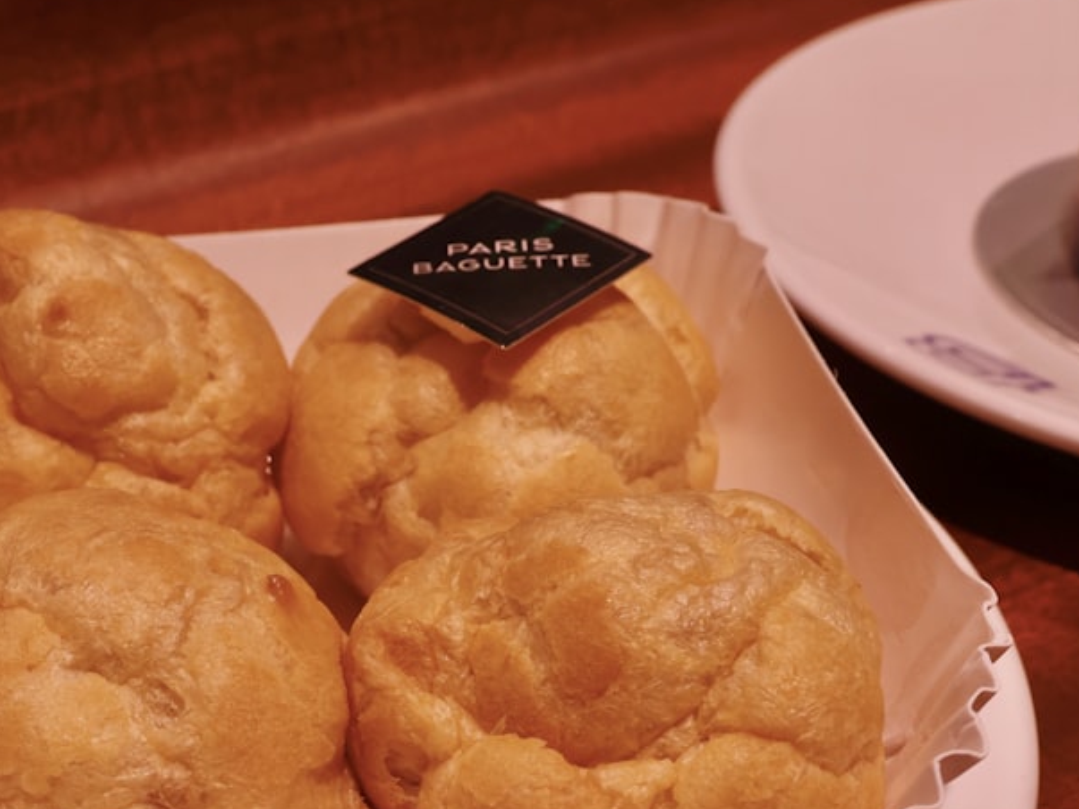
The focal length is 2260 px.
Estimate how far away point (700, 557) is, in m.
0.240
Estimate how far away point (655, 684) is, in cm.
23.4
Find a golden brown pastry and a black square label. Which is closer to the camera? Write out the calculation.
Golden brown pastry: pixel (108, 720), depth ≈ 23.2 cm
Black square label: pixel (501, 267), depth ≈ 28.5 cm
Depths: 23.2 < 28.5
Closer to the camera: golden brown pastry
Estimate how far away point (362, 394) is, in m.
0.281
